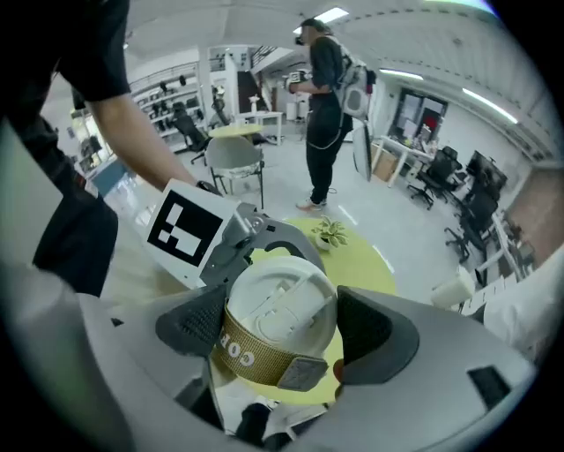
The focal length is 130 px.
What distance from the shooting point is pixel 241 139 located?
31.91 inches

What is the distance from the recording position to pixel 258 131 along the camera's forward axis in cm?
113.5

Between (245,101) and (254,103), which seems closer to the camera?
(254,103)

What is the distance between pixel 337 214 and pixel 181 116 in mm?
2672

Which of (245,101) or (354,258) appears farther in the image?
(245,101)

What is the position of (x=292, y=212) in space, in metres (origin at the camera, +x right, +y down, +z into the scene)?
(0.110, -0.113, 1.444)

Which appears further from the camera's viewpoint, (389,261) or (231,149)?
(389,261)

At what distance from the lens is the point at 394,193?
1.862 meters

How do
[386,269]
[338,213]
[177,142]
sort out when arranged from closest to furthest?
[386,269] → [338,213] → [177,142]

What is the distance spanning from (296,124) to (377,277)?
5379 millimetres

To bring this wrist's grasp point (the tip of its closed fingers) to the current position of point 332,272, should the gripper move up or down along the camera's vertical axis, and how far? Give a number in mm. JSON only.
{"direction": "down", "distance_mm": 78}

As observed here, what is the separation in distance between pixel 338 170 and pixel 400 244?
61.12 inches

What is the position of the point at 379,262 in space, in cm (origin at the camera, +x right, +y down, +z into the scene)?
(29.6, 12.2, 34.2)

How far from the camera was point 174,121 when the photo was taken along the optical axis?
4.501ft

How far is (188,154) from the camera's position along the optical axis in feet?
8.187

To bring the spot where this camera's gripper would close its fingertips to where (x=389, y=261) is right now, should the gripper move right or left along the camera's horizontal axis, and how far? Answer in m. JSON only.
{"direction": "right", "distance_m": 1.086}

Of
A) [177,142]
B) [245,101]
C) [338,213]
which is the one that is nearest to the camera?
[338,213]

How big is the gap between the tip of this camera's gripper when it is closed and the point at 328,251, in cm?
29.6

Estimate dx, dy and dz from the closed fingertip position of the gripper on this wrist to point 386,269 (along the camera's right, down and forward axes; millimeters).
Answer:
(321, 89, 220)

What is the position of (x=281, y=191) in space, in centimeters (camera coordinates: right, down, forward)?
(-0.6, -40.5, 167.9)

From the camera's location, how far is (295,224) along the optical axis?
1.382 ft

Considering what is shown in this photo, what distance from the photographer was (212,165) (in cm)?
92.5

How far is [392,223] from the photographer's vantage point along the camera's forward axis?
55.56 inches

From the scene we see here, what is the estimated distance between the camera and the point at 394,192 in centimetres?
188.0

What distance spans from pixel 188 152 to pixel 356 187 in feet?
12.080

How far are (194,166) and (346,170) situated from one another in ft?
9.243

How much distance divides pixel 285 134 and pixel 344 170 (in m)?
2.380
